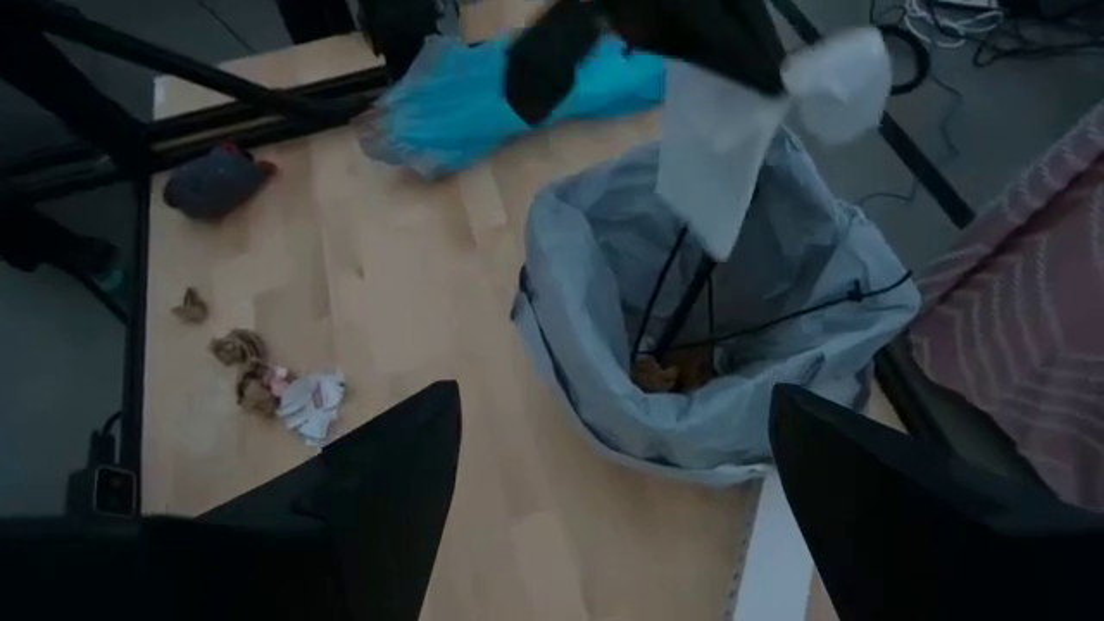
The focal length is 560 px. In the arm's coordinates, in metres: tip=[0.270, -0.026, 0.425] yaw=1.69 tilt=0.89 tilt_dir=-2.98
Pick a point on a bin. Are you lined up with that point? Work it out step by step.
Bin: pixel (725, 328)
Where the gripper would land, going straight down: (592, 585)
Gap right in the picture ~ 0.127 m
Gap up in the picture ~ 0.206 m
Picture right, in the arm's axes = (cos(yaw), sin(yaw)) = (cos(1.69), sin(1.69)) = (-0.119, 0.993)
Picture up, in the arm's axes = (-sin(yaw), cos(yaw)) = (-0.993, -0.119)
Move = gap right * picture right + gap up * picture up = 0.127 * (-0.119, 0.993) + 0.206 * (-0.993, -0.119) = (-0.220, 0.102) m
Target = tip + move = (0.270, -0.026) + (-0.220, 0.102) = (0.050, 0.076) m
Length of the move = sqrt((-0.220)**2 + 0.102**2) = 0.242 m
Lined up (within 0.02 m)? 0.242 >= 0.02, so no
